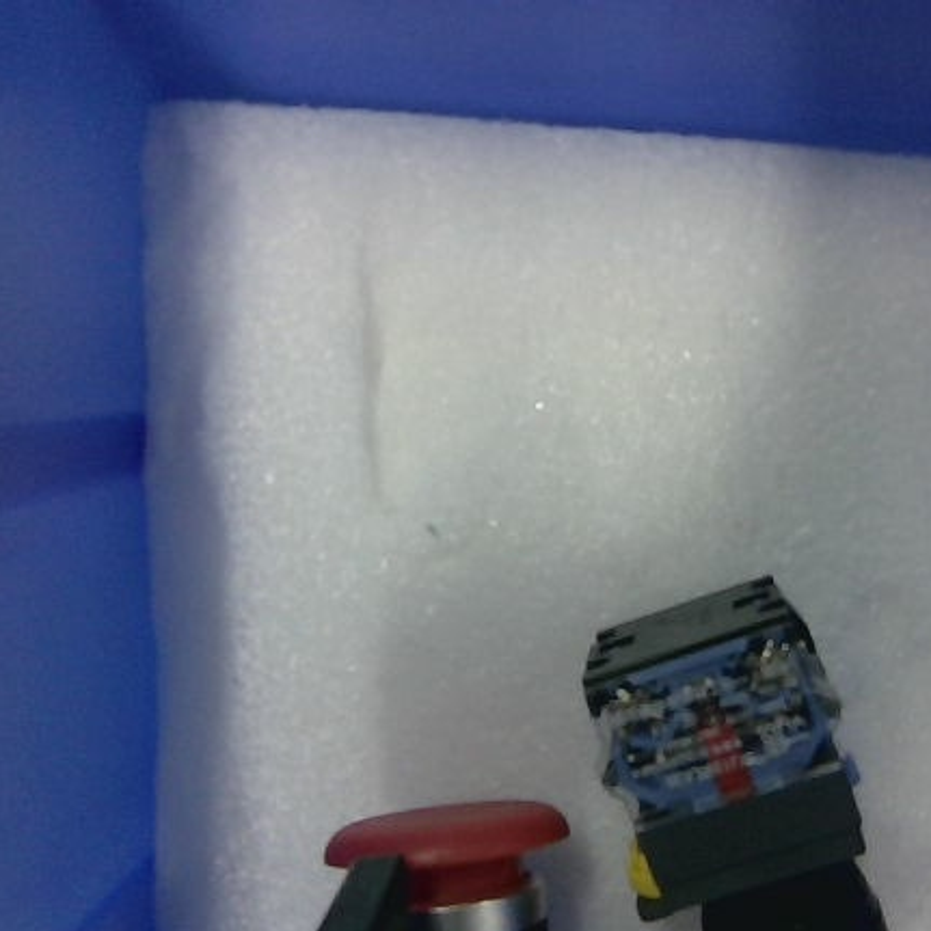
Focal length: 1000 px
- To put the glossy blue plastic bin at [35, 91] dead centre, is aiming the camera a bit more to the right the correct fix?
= no
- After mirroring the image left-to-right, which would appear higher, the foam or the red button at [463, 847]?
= the foam
